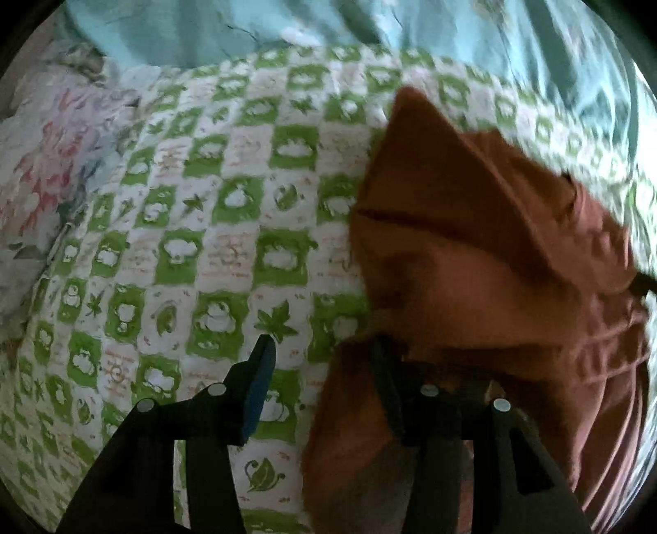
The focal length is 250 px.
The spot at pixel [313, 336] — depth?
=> About 16.1 cm.
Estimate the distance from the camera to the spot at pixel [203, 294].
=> About 17.0 cm.
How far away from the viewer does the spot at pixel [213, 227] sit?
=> About 19.0 cm.
